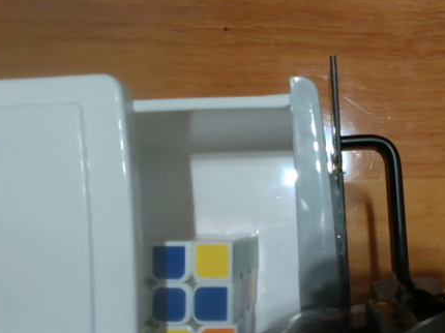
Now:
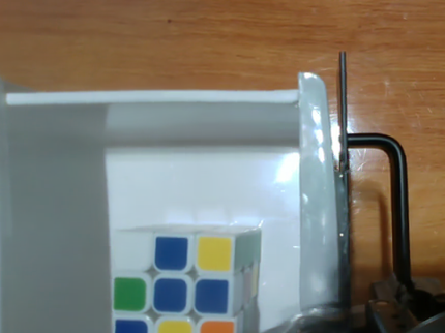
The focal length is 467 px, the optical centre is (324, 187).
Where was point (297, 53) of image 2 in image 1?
[354, 60]
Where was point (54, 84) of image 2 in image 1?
hidden
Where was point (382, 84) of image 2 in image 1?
[439, 91]
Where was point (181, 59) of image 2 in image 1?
[238, 67]
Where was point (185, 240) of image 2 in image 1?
moved
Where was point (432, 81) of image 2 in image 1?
out of view
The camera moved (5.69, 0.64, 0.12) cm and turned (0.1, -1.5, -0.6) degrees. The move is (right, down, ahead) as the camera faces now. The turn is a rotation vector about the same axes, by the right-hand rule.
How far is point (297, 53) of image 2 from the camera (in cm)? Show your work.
In image 1: (354, 60)
Lens distortion: small
Without the rotation = (354, 60) rotated by (-0.1, 1.5, 0.6) degrees = (368, 61)
Disparity in x = 368 - 297 = 71 px
Pixels from centre = 368 - 324 = 44 px
Depth = (focal length * move right - pixels from centre * move ahead) / disparity = (467 * 5.69 - 44 * 0.12) / 71 = (2657.23 - 5.28) / 71 = 2651.95 / 71 = 37.4 cm
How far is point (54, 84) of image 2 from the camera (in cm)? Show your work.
In image 1: hidden, so can't triangulate
Depth ≈ 38.5 cm
